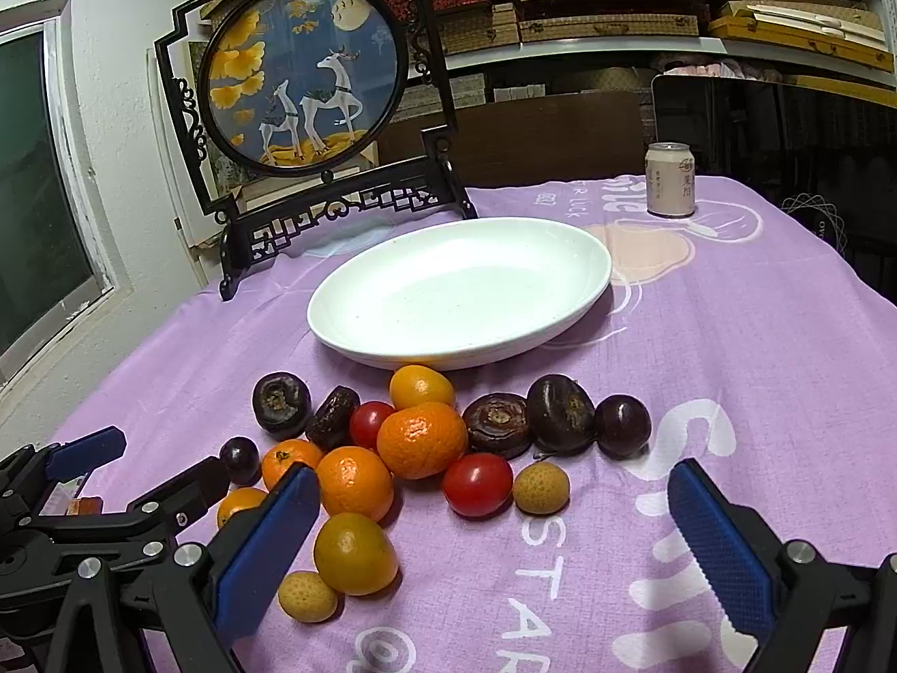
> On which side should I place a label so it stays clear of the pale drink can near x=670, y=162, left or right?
left
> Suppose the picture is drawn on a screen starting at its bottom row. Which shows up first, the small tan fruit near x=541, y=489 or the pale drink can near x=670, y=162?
the small tan fruit
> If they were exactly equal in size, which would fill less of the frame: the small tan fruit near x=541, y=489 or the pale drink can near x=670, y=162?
the pale drink can
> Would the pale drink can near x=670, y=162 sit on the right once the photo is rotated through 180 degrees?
no
